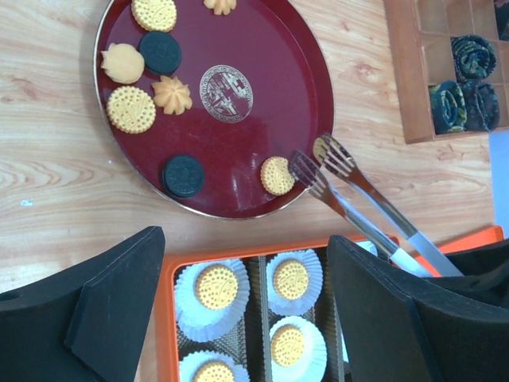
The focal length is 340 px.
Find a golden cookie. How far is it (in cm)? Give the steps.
Location: (130, 107)
Edges: (106, 109), (154, 109)
Apparent size = 154 - 106 = 48 px
Real size ~ 4.6 cm
Distance from the camera = focal length * real size / apparent size = 340 * 4.6 / 48 = 32.6 cm
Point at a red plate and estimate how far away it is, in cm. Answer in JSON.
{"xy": [259, 115], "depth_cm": 43.4}
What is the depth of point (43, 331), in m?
0.063
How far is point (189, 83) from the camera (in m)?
0.389
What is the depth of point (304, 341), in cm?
42.9
